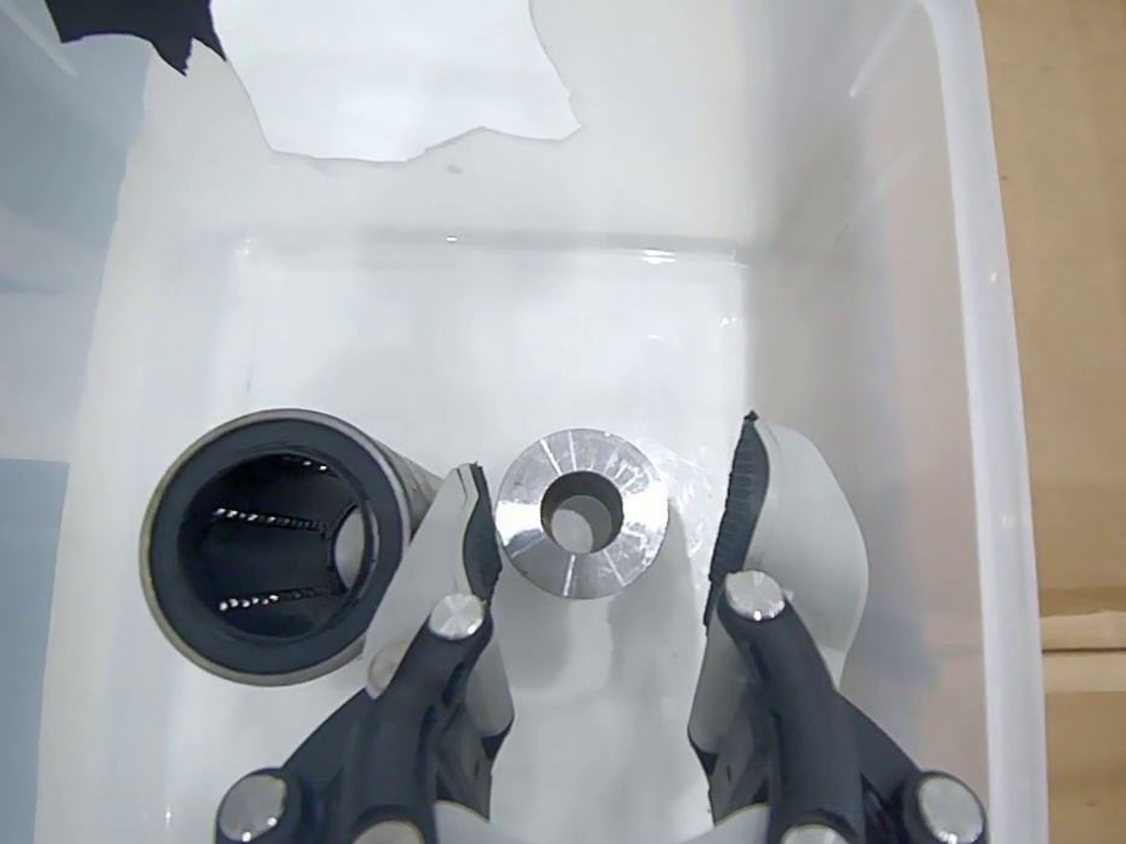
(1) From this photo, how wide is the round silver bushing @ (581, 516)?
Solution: Probably around 3.8 centimetres.
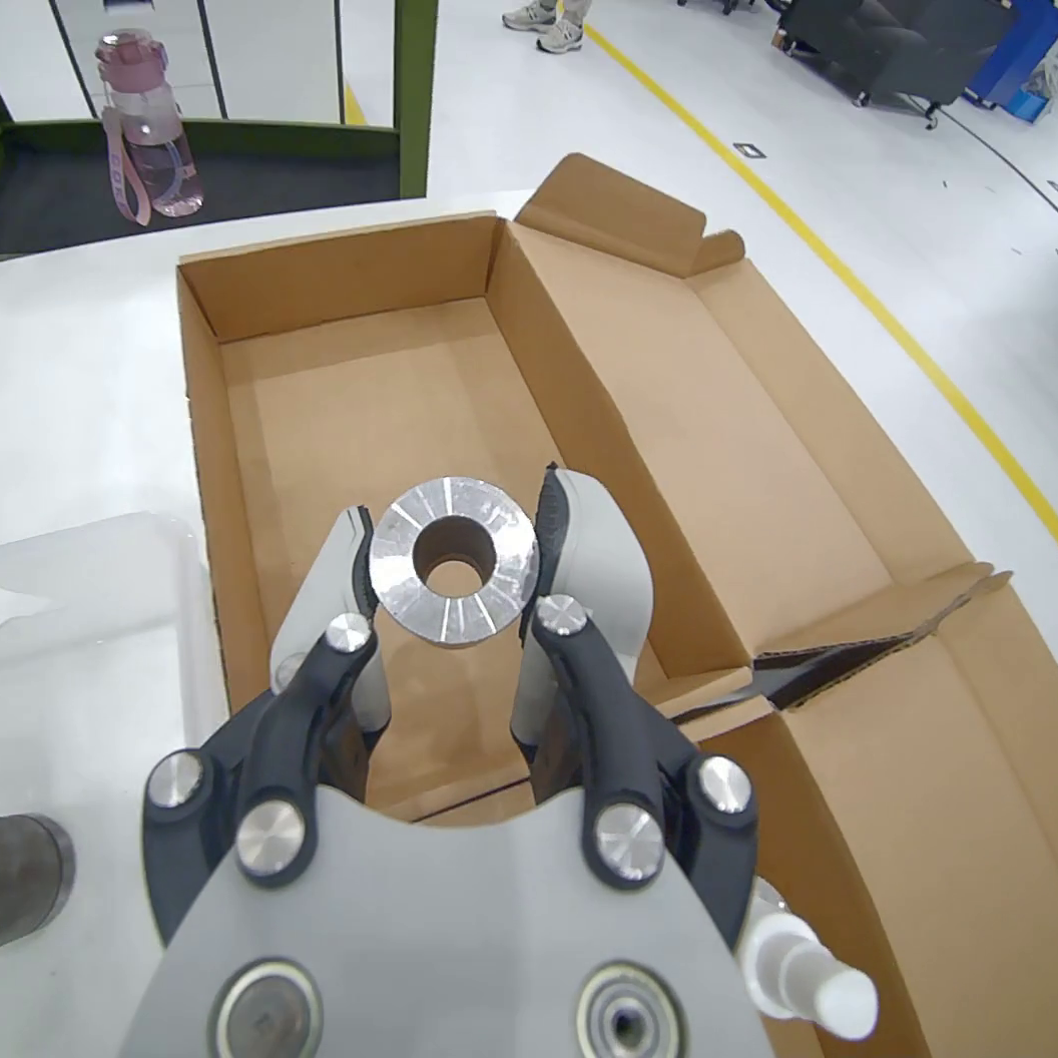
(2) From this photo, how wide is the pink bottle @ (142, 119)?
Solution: Probably around 9.6 centimetres.
